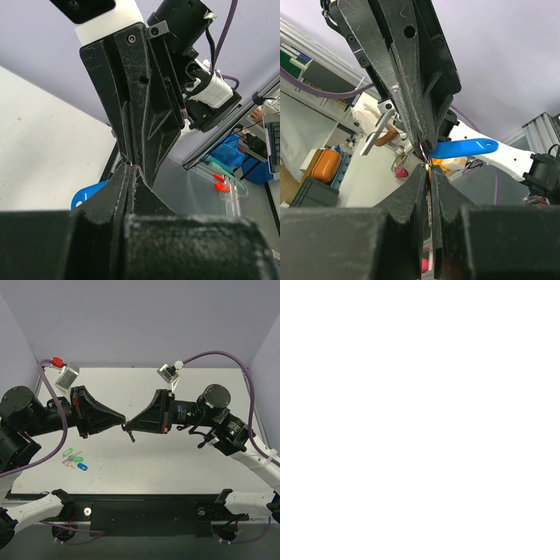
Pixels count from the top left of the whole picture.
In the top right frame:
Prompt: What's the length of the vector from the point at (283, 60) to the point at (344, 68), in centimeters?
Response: about 232.6 cm

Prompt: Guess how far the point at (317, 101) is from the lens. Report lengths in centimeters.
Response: about 295.2 cm

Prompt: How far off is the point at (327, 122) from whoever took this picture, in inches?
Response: about 121.8 in

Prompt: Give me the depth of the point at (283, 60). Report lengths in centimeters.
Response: about 254.9 cm

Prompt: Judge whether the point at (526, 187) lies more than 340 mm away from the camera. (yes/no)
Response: yes

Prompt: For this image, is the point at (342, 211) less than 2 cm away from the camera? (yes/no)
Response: no

